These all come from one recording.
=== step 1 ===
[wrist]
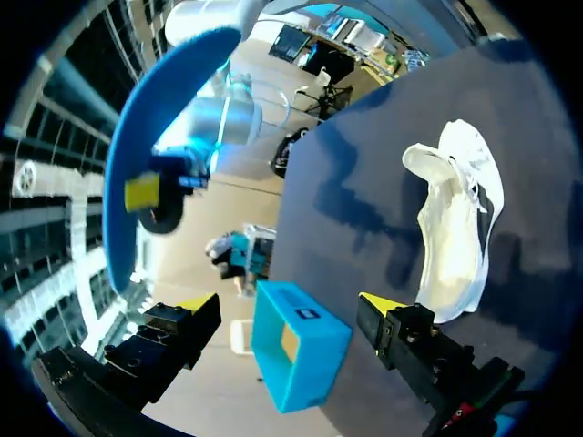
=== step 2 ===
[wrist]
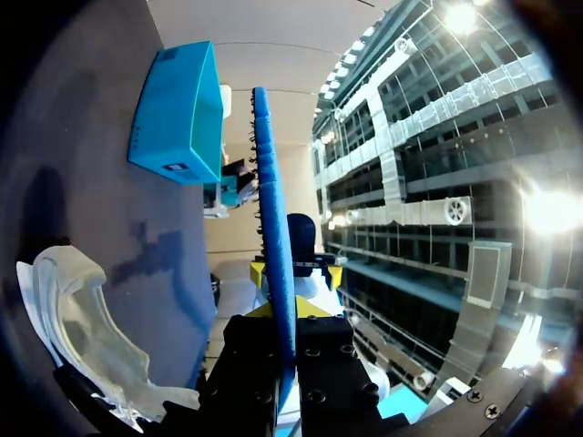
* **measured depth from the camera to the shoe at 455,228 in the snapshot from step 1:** 0.6 ft
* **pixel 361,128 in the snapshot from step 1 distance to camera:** 1.6 ft
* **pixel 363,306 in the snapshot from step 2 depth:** 20.0 ft
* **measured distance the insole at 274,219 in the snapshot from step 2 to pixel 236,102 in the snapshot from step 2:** 8.6 ft
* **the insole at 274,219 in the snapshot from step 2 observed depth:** 0.2 ft
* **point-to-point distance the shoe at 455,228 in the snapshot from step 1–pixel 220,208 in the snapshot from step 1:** 7.5 ft
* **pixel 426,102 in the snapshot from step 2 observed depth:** 10.6 ft
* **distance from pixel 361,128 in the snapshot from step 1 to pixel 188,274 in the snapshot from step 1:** 8.4 ft
